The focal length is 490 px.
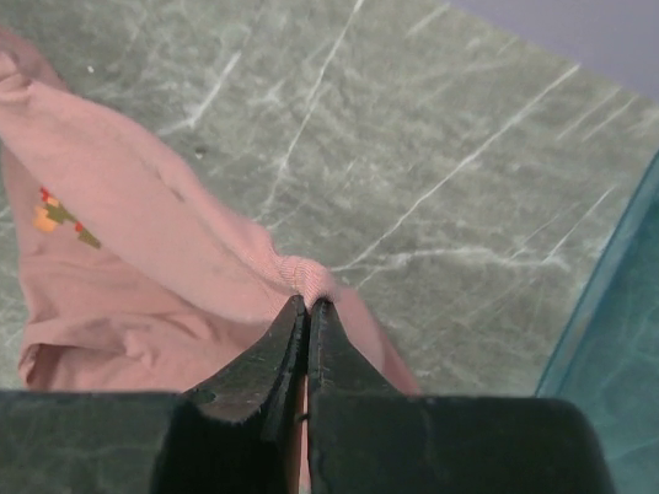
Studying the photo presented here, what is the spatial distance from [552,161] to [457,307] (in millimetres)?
172

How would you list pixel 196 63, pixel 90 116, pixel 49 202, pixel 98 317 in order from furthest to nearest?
pixel 196 63 → pixel 49 202 → pixel 98 317 → pixel 90 116

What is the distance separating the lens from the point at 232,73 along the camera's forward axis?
1.722ft

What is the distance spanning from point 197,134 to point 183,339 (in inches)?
8.37

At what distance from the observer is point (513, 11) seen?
0.497 meters

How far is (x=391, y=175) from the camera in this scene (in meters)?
0.475

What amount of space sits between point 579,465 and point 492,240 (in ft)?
1.442

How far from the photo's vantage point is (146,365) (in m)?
0.445

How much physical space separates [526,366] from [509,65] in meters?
0.301

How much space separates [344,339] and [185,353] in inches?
14.63

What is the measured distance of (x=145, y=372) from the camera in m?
0.443

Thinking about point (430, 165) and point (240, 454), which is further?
point (430, 165)

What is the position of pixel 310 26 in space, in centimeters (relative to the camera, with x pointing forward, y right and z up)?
(53.2, -2.1, 24.3)

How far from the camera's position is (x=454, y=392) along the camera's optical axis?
1.364 feet

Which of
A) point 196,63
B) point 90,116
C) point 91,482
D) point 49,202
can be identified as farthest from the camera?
point 196,63

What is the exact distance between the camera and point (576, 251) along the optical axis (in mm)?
440

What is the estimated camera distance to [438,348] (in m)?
0.426

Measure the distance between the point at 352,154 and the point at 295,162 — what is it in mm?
57

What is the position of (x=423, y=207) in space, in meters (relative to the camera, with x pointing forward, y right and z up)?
(0.464, 0.090, 0.038)

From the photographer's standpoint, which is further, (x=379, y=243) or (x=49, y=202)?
(x=49, y=202)

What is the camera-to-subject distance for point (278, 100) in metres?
0.510

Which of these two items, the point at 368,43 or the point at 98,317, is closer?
the point at 98,317

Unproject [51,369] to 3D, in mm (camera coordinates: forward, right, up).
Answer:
(446, -259, -114)
